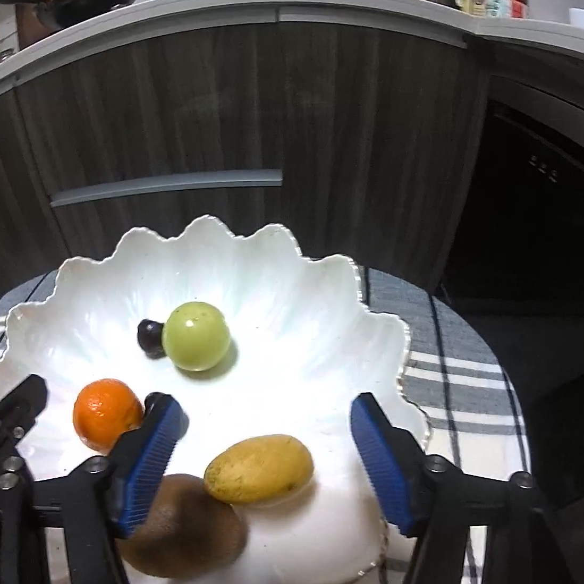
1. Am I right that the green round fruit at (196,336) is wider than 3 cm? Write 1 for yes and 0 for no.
1
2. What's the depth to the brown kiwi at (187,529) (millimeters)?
118
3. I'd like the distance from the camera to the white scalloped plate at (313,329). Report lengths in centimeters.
22.7
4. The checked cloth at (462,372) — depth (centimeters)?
22.7
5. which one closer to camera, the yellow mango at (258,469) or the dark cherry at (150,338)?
yellow mango
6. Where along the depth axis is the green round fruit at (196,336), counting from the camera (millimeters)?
209
